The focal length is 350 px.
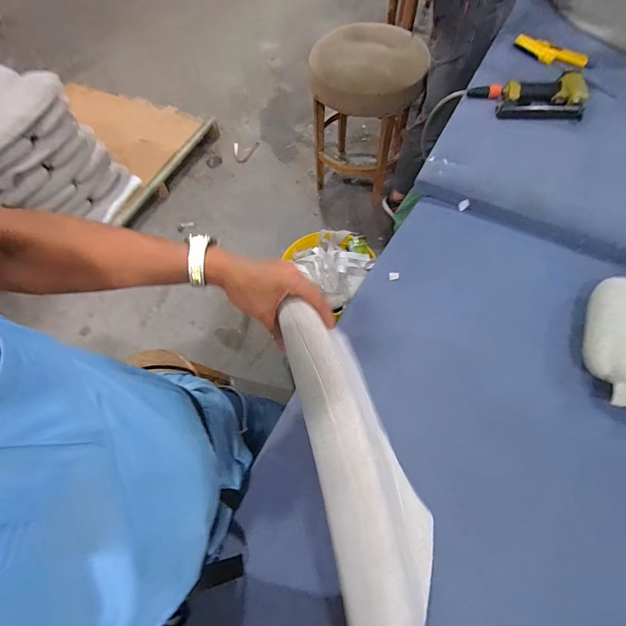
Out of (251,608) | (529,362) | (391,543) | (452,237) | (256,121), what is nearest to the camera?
(391,543)

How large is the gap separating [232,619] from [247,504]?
0.432ft

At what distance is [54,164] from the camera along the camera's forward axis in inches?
55.07

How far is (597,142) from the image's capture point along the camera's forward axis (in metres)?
0.755

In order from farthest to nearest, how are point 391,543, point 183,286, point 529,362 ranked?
point 183,286, point 529,362, point 391,543

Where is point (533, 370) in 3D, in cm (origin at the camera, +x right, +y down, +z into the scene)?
(35.5, 9.2, 56.4)

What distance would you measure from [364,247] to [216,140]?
4.488 feet

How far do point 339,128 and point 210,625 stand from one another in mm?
2163

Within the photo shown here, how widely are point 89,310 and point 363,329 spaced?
4.366ft

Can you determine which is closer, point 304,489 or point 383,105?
point 304,489

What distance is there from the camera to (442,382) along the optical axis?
0.583m

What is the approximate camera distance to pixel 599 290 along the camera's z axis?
0.591 m

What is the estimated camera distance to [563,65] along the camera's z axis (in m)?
0.870

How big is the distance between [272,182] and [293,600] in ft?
5.924

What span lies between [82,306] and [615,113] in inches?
72.26

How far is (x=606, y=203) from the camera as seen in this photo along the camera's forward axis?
700 millimetres

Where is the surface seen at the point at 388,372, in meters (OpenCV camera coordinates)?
(0.130, 0.102, 0.606)

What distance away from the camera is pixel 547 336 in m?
0.581

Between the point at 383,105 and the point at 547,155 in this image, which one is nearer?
the point at 547,155

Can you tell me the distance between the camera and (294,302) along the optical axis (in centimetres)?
40.6

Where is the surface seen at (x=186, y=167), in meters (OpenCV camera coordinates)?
(-0.690, -0.790, 1.906)

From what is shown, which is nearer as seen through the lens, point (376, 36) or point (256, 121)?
point (376, 36)

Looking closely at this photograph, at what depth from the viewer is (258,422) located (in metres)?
0.633
